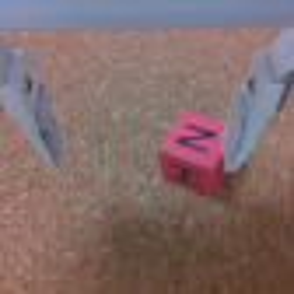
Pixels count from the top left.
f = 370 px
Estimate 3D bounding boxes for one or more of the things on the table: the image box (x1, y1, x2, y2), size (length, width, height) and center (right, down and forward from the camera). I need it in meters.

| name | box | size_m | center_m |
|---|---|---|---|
| pink letter cube | [158, 112, 224, 196] | [0.037, 0.035, 0.035] | [0.032, 0.005, 0.231] |

